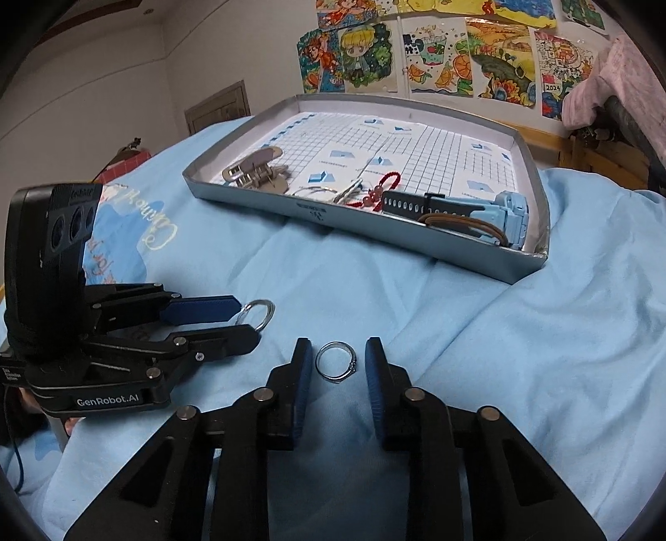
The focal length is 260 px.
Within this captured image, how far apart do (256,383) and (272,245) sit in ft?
0.35

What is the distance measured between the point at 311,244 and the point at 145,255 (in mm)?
169

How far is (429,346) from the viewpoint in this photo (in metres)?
0.12

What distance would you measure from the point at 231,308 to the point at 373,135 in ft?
0.83

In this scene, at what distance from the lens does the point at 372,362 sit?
9.8 cm

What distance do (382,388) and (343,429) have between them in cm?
3.6

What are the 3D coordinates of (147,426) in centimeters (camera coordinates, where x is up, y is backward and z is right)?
(-7.6, -9.2, -9.9)

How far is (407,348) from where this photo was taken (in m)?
0.12

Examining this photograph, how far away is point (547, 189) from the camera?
19.6 cm

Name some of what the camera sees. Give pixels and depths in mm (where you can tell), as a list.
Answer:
- silver box lid [416,246]: 160 mm
- stone-set ring [336,361]
- blue blanket [520,354]: 88 mm

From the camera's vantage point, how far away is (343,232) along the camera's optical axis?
18.8cm

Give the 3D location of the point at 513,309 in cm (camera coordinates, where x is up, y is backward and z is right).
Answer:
(-1.4, -10.6, 8.9)

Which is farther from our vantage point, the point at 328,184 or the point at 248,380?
the point at 328,184

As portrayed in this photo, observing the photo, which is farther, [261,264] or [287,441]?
[261,264]

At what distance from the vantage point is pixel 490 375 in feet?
0.28

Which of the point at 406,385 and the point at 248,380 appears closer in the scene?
the point at 406,385

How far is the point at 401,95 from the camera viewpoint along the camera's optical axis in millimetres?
816

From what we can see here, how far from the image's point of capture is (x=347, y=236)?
184 mm
